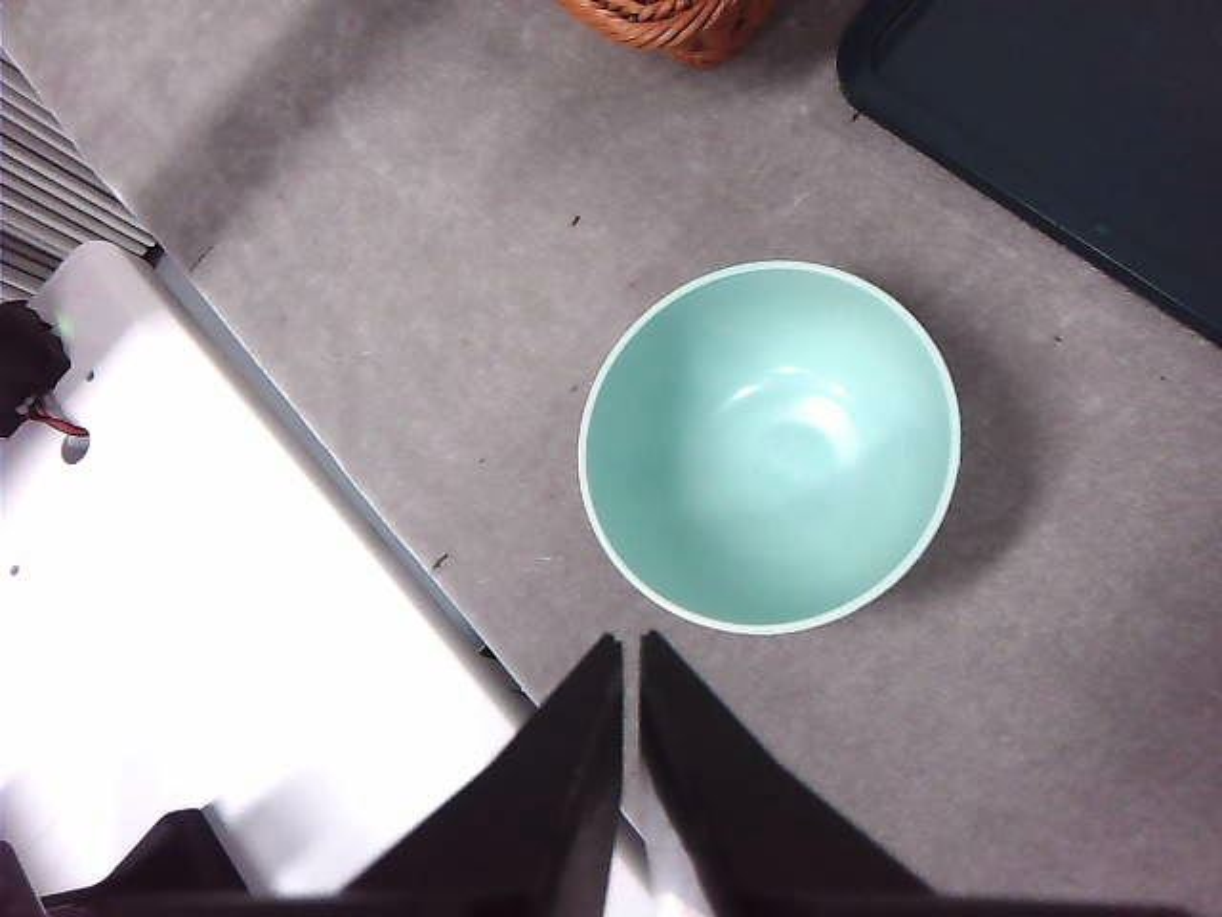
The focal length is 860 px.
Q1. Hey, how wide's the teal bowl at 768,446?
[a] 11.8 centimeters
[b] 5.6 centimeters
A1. a

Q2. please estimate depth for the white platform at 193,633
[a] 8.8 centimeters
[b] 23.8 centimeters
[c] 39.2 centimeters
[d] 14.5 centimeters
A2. c

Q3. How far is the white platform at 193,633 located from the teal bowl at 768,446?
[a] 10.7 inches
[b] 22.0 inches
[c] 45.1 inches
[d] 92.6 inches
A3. a

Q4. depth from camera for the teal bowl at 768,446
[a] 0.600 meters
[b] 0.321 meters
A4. b

